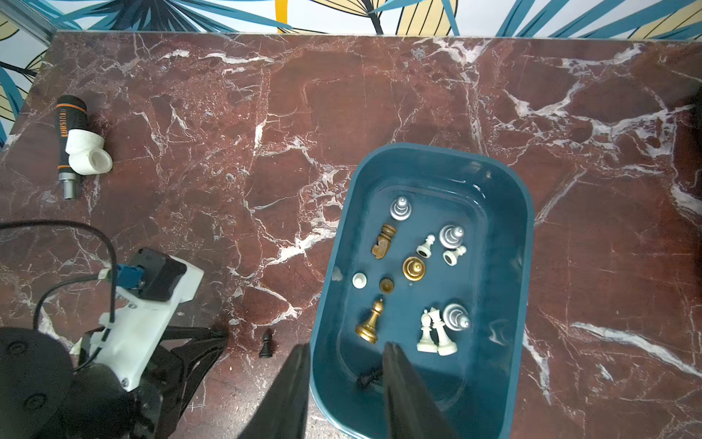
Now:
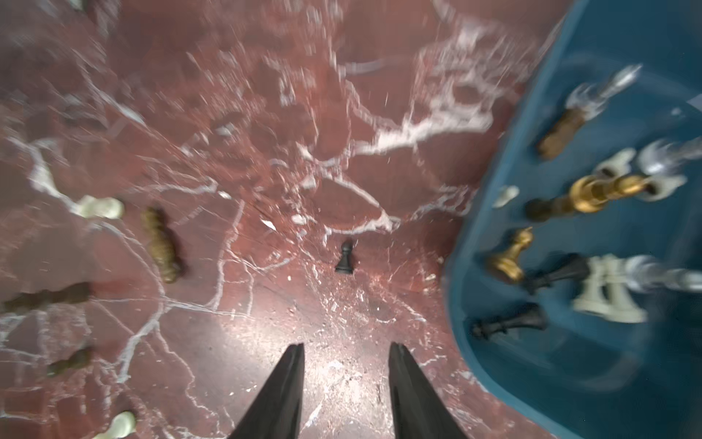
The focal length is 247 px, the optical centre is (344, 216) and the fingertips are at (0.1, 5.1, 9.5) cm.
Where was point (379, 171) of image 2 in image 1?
[283, 275]
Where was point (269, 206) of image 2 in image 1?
[212, 316]
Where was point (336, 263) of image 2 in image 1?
[260, 350]
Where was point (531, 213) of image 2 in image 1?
[381, 288]
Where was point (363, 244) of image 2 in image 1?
[279, 332]
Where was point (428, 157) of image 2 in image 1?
[314, 260]
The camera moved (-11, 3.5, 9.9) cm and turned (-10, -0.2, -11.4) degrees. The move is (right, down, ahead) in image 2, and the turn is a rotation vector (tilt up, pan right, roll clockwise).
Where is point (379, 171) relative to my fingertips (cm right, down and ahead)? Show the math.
In image 1: (283, 275)
Lens distortion: small
Without the rotation = (283, 275) rotated by (10, 0.2, 11.4) degrees = (279, 218)
Parallax in x = 279 - 379 = -100 px
Pixels from centre = 279 - 344 = -65 px
Depth = (focal length * move right - pixels from centre * move ahead) / parallax = (247 * (-11) - (-65) * 9.9) / (-100) = (-2717 - (-643.5)) / (-100) = -2073.5 / (-100) = 20.7 cm
Right of the camera: about 3.0 cm
Down from the camera: about -3.5 cm
Offset = (right, down, depth) - fingertips = (3.0, -3.5, 20.7) - (0.1, 5.1, 9.5) = (2.9, -8.6, 11.2) cm
Between the fingers? no
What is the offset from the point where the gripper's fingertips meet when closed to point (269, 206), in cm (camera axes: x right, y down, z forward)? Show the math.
In image 1: (212, 316)
Lens distortion: small
Without the rotation = (212, 316) rotated by (10, 0.2, 11.4) degrees = (207, 243)
Parallax in x = 207 - 269 = -62 px
Pixels from centre = 207 - 344 = -137 px
Depth = (focal length * move right - pixels from centre * move ahead) / parallax = (247 * (-11) - (-137) * 9.9) / (-62) = (-2717 - (-1356.3)) / (-62) = -1360.7 / (-62) = 21.9 cm
Right of the camera = (x - centre x) * depth / focal length = (269 - 344) * 21.9 / 247 = -6.6 cm
Down from the camera = (y - centre y) * depth / focal length = (206 - 216) * 21.9 / 247 = -0.9 cm
Offset = (right, down, depth) - fingertips = (-6.6, -0.9, 21.9) - (0.1, 5.1, 9.5) = (-6.7, -6.0, 12.4) cm
Between the fingers? no
